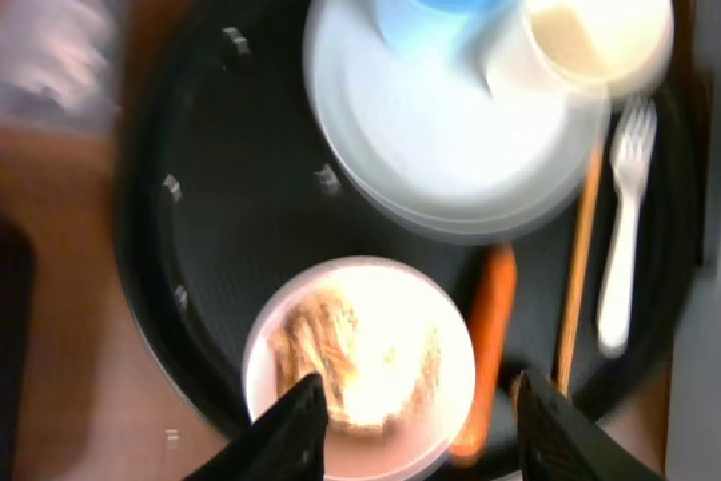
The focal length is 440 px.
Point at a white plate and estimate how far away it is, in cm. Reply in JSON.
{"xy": [467, 159], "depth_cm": 28.2}
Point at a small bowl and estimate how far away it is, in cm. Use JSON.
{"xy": [373, 279], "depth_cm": 23.6}
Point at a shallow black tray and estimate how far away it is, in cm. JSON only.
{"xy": [218, 235], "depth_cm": 25.6}
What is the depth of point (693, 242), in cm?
30.1
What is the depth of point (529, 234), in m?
0.293
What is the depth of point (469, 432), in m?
0.265
